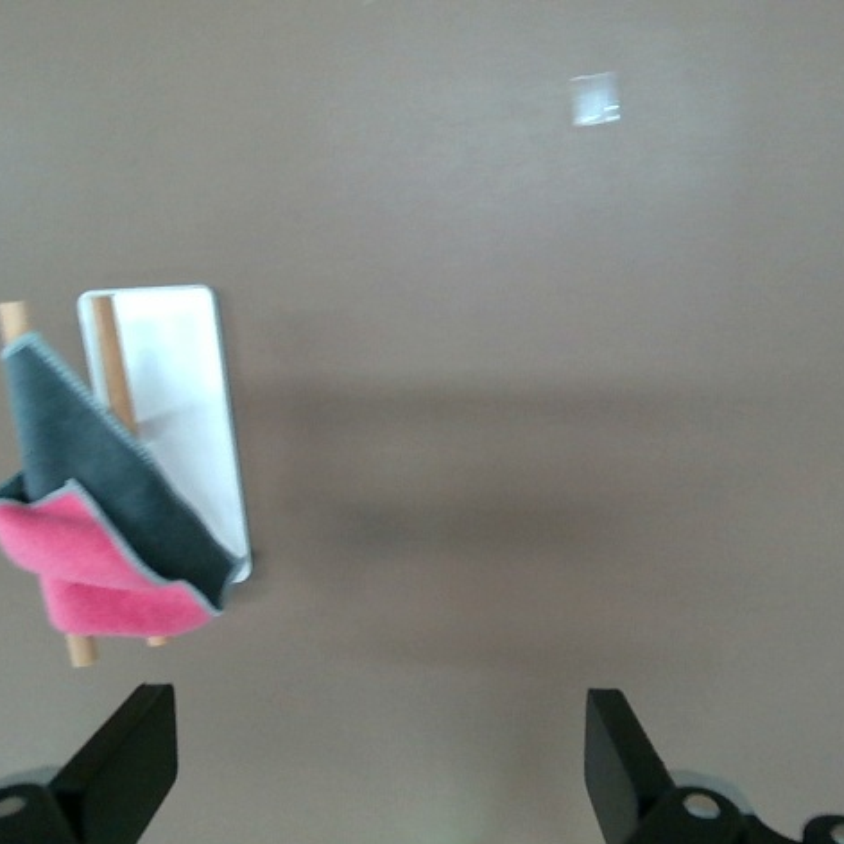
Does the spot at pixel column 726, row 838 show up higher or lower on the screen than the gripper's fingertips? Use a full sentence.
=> The spot at pixel column 726, row 838 is lower in the picture.
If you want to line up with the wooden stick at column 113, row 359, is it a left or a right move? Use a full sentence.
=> With respect to the fingers, the wooden stick at column 113, row 359 is located on the left.
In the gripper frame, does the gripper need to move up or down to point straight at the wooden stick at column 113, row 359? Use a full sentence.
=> To aim directly at the wooden stick at column 113, row 359, the end effector must shift, in its own frame, up.
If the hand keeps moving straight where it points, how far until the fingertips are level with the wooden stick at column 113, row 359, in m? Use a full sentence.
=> Ignoring sideways offset, the wooden stick at column 113, row 359 is ahead of the fingertips along the tool axis by 0.27 m.
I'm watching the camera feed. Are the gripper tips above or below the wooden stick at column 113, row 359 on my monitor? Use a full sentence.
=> The gripper tips appear below the wooden stick at column 113, row 359 in the picture.
